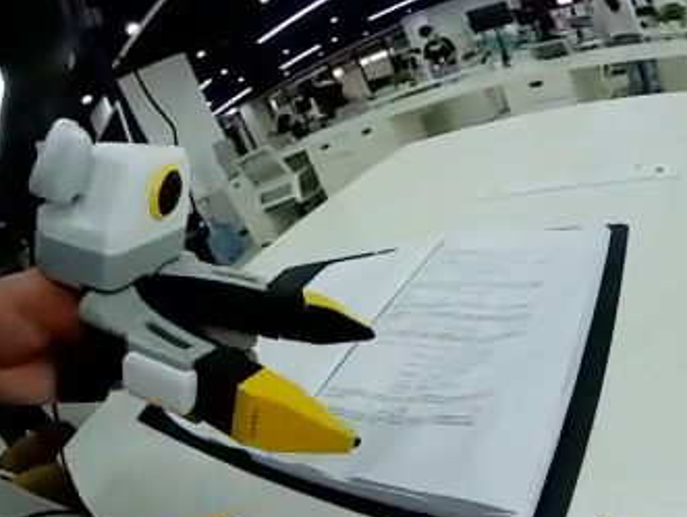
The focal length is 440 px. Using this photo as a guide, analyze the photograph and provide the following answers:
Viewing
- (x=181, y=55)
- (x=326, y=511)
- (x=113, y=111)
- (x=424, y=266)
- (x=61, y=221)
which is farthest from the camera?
(x=181, y=55)

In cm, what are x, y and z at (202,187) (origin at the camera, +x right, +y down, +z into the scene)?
(-148.3, -77.4, 442.7)

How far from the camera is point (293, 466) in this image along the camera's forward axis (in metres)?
0.262

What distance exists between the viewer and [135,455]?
398 mm

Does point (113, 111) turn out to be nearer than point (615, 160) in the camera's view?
No

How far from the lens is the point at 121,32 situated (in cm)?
349.2

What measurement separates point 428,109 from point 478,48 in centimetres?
302.4

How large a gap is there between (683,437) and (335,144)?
2.990 meters

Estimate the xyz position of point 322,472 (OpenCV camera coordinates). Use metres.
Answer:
(-0.015, 0.127, 0.242)

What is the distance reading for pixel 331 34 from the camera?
5.634m

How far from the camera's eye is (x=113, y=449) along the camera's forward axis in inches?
17.26

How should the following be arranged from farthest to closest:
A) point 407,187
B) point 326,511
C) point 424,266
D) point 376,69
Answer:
1. point 376,69
2. point 407,187
3. point 424,266
4. point 326,511

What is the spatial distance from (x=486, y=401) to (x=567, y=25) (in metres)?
4.897

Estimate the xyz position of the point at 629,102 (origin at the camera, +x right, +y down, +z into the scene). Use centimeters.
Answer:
(61.4, -38.6, 79.5)

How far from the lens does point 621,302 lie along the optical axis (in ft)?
0.866

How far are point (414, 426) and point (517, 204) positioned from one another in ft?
1.161

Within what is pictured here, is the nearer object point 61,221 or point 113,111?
point 61,221

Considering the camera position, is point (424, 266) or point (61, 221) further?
point (424, 266)

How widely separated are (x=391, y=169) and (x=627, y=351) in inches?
33.70

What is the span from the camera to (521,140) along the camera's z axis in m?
0.795

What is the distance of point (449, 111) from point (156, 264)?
142.04 inches

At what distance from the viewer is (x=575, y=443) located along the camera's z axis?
0.185 metres

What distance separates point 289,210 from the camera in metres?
3.702
